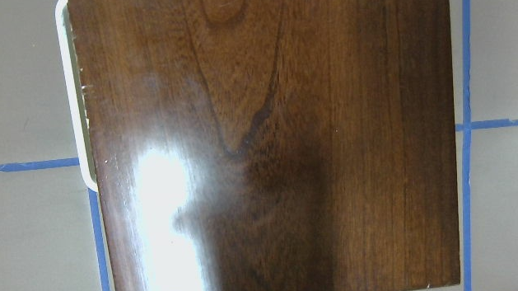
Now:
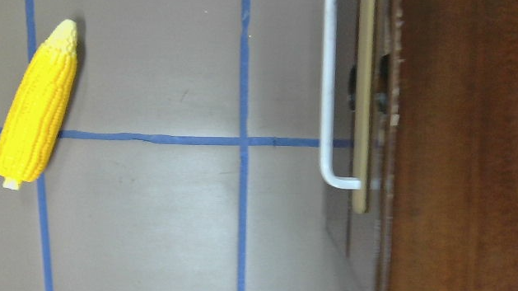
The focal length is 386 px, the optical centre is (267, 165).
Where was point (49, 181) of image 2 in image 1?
out of view
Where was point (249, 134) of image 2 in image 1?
hidden
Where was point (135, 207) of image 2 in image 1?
out of view
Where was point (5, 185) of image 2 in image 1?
out of view
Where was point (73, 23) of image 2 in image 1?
out of view
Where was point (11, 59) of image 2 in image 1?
out of view
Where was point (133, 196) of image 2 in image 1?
out of view
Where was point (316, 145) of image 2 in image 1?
hidden
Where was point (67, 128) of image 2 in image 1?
out of view
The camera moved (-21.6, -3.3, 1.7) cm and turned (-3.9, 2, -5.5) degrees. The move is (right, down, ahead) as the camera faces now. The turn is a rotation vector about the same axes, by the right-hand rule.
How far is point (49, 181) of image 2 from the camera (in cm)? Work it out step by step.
Match in image 1: out of view, so can't triangulate
Depth by eye ≈ 46.9 cm
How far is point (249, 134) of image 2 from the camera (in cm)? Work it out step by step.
Match in image 1: hidden, so can't triangulate
Depth by eye ≈ 46.4 cm
